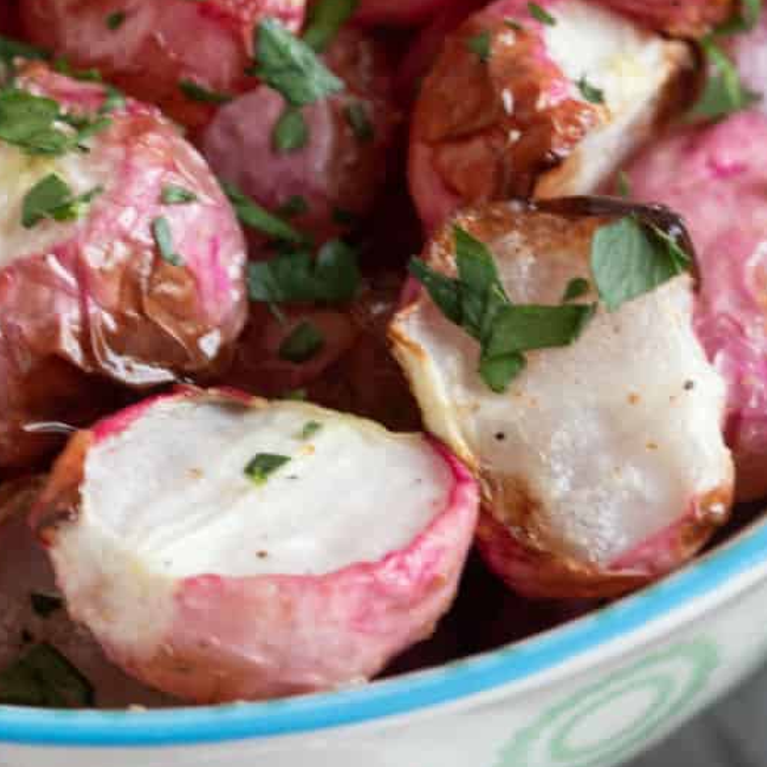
The camera is separated from the chopped parsley garnish at (495, 312) by 32.1 centimetres.
The halved radish at (253, 543) has a depth from the camera of 30.9 centimetres.
The 3D distance between the halved radish at (253, 543) and the chopped parsley garnish at (495, 312) comes to 2.8 centimetres.
The spot at pixel (124, 491) has a depth from the camera of 31.3 centimetres.
In this image, the depth of the spot at pixel (702, 107) is roughly 33.8 centimetres.
